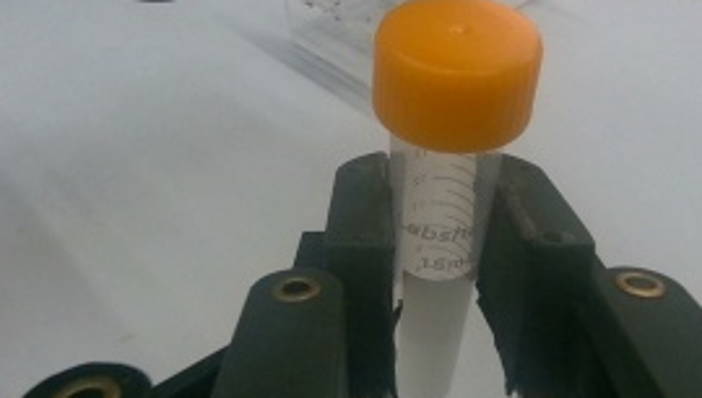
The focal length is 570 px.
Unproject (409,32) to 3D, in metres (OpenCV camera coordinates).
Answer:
(0.006, -0.018, 0.061)

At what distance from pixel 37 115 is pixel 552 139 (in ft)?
0.85

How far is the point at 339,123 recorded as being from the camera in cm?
28.5

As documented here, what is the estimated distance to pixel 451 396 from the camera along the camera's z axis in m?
0.18

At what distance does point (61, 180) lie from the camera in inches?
10.45

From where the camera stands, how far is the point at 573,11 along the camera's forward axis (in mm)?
350

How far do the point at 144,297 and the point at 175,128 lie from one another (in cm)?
10.0

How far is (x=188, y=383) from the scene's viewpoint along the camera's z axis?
2.63 inches

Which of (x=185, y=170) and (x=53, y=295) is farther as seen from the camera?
(x=185, y=170)

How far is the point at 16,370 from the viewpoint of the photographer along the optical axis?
7.93 inches

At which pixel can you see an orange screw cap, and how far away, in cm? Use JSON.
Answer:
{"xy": [448, 141], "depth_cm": 6.3}

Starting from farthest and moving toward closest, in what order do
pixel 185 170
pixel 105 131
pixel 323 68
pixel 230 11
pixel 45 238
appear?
pixel 230 11
pixel 323 68
pixel 105 131
pixel 185 170
pixel 45 238

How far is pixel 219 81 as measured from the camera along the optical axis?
314 mm

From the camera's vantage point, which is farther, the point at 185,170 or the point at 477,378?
the point at 185,170

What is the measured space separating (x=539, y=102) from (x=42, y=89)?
0.867ft

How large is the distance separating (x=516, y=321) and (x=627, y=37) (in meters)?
0.31

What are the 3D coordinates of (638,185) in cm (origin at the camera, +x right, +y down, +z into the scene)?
(13.0, -0.6, 24.6)

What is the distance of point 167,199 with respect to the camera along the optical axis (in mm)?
255
